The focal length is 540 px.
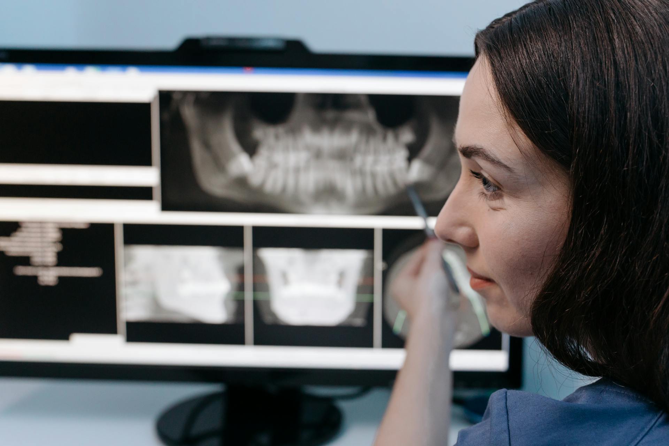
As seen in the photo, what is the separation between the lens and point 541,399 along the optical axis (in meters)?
0.37

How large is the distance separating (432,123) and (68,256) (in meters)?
0.49

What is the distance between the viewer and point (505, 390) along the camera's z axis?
1.32 ft

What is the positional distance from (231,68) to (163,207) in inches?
7.6

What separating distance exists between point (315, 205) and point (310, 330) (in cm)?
16

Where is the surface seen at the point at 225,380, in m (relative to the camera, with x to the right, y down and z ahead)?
(-0.14, 0.20, 0.70)

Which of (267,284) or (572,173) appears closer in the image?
(572,173)

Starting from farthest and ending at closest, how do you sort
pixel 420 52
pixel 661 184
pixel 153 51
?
1. pixel 420 52
2. pixel 153 51
3. pixel 661 184

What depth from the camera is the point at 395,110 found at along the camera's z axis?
2.17ft

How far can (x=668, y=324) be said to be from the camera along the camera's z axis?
1.10 feet

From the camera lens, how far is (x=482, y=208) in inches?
16.8

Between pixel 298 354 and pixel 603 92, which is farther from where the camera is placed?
pixel 298 354

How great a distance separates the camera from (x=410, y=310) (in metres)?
0.65

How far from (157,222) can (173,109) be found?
0.14m

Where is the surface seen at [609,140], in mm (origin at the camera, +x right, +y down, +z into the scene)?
(172, -52, 335)

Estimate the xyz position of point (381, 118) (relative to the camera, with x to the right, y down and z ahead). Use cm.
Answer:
(6, -13, 66)

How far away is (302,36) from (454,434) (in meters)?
0.63

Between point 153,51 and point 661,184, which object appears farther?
point 153,51

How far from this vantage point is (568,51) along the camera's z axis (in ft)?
1.16

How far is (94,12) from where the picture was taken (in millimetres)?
872

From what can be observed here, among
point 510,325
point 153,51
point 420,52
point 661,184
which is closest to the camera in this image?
point 661,184

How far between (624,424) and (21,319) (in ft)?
2.26

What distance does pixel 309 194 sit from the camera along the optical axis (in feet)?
2.22
